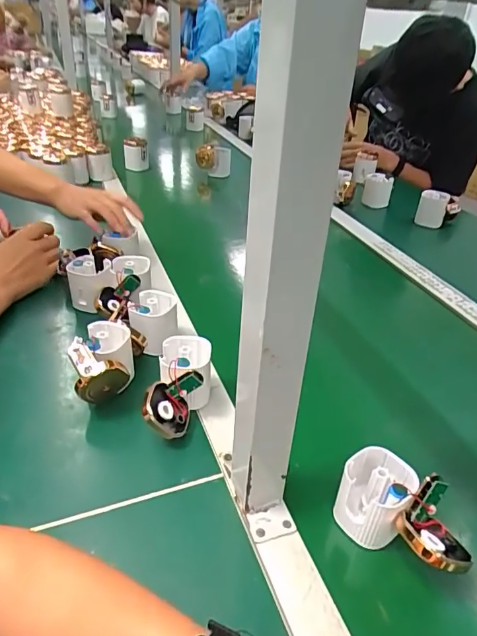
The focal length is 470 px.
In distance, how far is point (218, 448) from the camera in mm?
482

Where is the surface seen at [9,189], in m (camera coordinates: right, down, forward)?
(-0.402, -0.226, 0.822)

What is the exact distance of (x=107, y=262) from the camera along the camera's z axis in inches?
26.48

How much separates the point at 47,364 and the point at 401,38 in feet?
3.760

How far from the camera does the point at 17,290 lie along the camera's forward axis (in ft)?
2.170

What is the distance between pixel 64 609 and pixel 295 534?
0.194 m

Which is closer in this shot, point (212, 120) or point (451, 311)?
point (451, 311)

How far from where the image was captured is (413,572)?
0.412 meters

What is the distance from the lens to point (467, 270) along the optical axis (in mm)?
1008

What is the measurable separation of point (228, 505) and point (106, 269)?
1.241 ft

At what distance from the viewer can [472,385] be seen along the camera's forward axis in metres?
0.669

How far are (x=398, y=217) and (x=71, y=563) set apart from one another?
3.183ft

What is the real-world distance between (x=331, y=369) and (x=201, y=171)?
2.932 feet

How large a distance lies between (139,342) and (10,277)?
22.6 cm

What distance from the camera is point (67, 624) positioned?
0.957ft

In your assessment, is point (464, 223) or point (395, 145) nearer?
point (464, 223)

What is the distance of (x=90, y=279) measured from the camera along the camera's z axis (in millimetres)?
656

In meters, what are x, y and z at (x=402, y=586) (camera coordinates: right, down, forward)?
(0.146, 0.239, 0.416)

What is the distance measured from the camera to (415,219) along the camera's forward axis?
1.034 meters

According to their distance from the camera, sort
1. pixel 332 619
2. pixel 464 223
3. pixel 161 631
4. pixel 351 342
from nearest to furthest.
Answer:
pixel 161 631 → pixel 332 619 → pixel 351 342 → pixel 464 223

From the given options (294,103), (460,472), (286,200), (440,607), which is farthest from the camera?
(460,472)

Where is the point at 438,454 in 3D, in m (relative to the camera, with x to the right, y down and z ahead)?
(0.231, 0.158, 0.542)

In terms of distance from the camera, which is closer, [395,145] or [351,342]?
[351,342]
